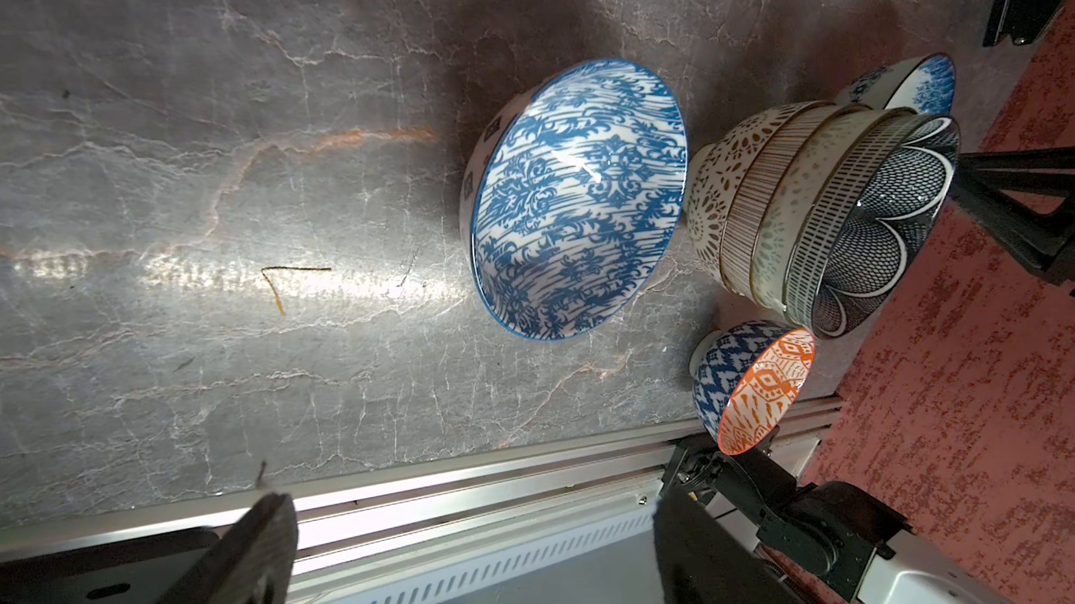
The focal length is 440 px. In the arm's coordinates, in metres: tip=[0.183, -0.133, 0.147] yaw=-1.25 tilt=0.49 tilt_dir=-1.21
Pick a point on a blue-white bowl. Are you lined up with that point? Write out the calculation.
Blue-white bowl: pixel (576, 201)
Spot straight below the gripper: (335, 260)
Offset right in the image ≈ 0.128 m
Offset up in the image ≈ 0.011 m
Image right, in the arm's axes = (cos(yaw), sin(yaw)) = (cos(-1.25), sin(-1.25)) = (0.315, -0.949)
Image up, in the arm's axes = (-sin(yaw), cos(yaw)) = (0.949, 0.315)
Move = offset right × image right + offset up × image up = 0.128 × (0.315, -0.949) + 0.011 × (0.949, 0.315) = (0.051, -0.118) m
Target = tip + move = (0.183, -0.133) + (0.051, -0.118) = (0.234, -0.251) m
Distance to move = √(0.051² + (-0.118)²) = 0.129 m
Lined up (within 0.02 m)? 0.129 ≥ 0.02, so no
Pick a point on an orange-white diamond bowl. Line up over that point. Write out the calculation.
Orange-white diamond bowl: pixel (758, 391)
Spot straight below the gripper: (335, 260)
Offset right in the image ≈ 0.357 m
Offset up in the image ≈ -0.194 m
Image right, in the arm's axes = (cos(yaw), sin(yaw)) = (cos(-1.25), sin(-1.25)) = (0.315, -0.949)
Image up, in the arm's axes = (-sin(yaw), cos(yaw)) = (0.949, 0.315)
Move = offset right × image right + offset up × image up = 0.357 × (0.315, -0.949) + (-0.194) × (0.949, 0.315) = (-0.072, -0.400) m
Target = tip + move = (0.183, -0.133) + (-0.072, -0.400) = (0.111, -0.533) m
Distance to move = √((-0.072)² + (-0.400)²) = 0.406 m
Lined up before moving (within 0.02 m)? 0.406 ≥ 0.02, so no
